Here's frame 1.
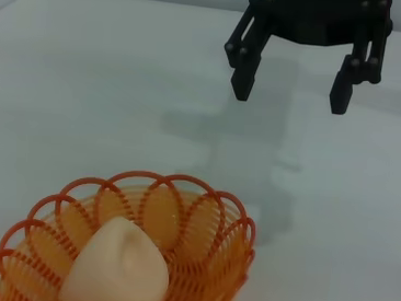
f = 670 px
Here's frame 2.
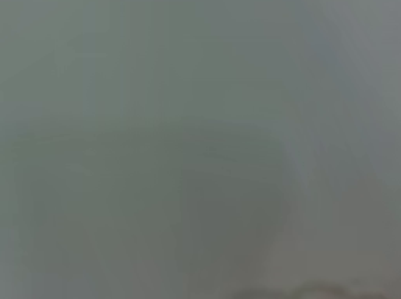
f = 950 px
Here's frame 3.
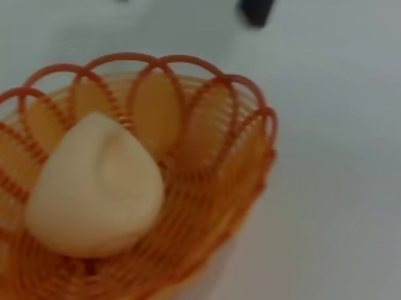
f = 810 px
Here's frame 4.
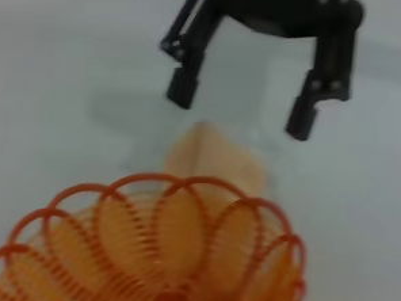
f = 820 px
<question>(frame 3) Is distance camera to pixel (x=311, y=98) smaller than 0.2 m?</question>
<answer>No</answer>
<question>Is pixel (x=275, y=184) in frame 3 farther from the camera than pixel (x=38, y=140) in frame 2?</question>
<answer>Yes</answer>
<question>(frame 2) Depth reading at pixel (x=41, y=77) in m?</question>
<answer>Roughly 0.255 m</answer>
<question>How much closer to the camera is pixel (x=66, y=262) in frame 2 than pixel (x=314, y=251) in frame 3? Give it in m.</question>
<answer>0.141 m</answer>
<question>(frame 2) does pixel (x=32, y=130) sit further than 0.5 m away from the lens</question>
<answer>No</answer>
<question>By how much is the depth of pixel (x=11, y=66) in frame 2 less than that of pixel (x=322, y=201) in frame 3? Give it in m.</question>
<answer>0.158 m</answer>
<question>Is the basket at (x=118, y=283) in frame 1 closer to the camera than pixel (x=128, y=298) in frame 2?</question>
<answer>No</answer>
